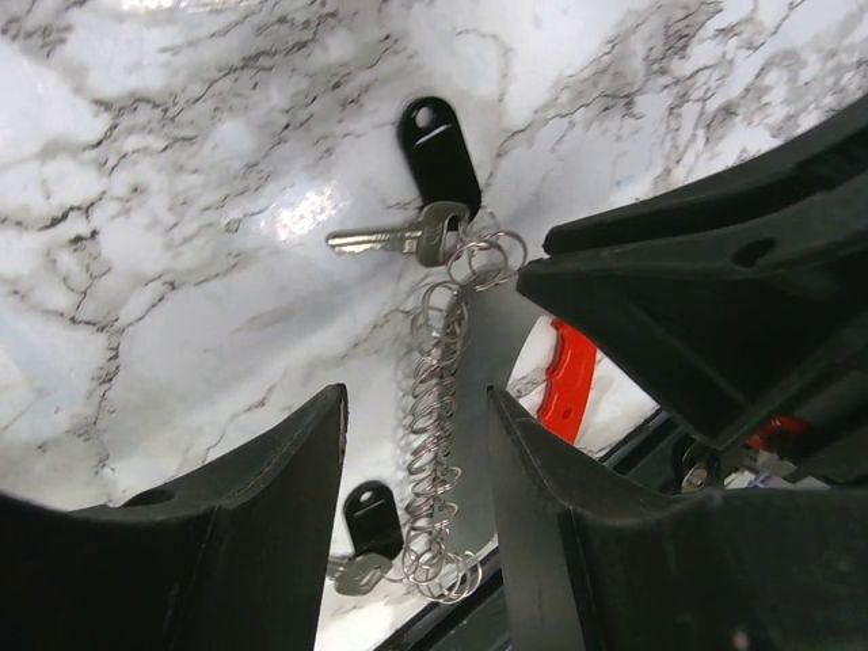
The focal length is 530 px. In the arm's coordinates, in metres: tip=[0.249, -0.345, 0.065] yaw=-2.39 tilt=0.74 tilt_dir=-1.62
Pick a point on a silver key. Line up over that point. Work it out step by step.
Silver key: at (357, 575)
Going straight down, the gripper lands at: (340, 340)
Error right in the picture ~ 0.000 m
Error up in the picture ~ -0.113 m
Picture right, in the arm's axes = (cos(yaw), sin(yaw)) = (cos(-2.39), sin(-2.39)) = (-0.731, -0.683)
Picture up, in the arm's axes = (-sin(yaw), cos(yaw)) = (0.683, -0.731)
Move = error right * picture right + error up * picture up = 0.000 * (-0.731, -0.683) + (-0.113) * (0.683, -0.731) = (-0.077, 0.083) m
New position = tip + move = (0.249, -0.345) + (-0.077, 0.083) = (0.172, -0.262) m
Length of the move = sqrt((-0.077)**2 + 0.083**2) = 0.113 m
Lined up already (within 0.02 m)? 0.113 >= 0.02, so no
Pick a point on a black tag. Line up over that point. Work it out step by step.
Black tag: at (429, 132)
Going straight down, the gripper lands at: (340, 340)
Error right in the picture ~ 0.032 m
Error up in the picture ~ 0.068 m
Picture right, in the arm's axes = (cos(yaw), sin(yaw)) = (cos(-2.39), sin(-2.39)) = (-0.731, -0.683)
Picture up, in the arm's axes = (-sin(yaw), cos(yaw)) = (0.683, -0.731)
Move = error right * picture right + error up * picture up = 0.032 * (-0.731, -0.683) + 0.068 * (0.683, -0.731) = (0.023, -0.072) m
New position = tip + move = (0.249, -0.345) + (0.023, -0.072) = (0.272, -0.417) m
Length of the move = sqrt(0.023**2 + (-0.072)**2) = 0.076 m
Lined up already (within 0.02 m)? 0.076 >= 0.02, so no
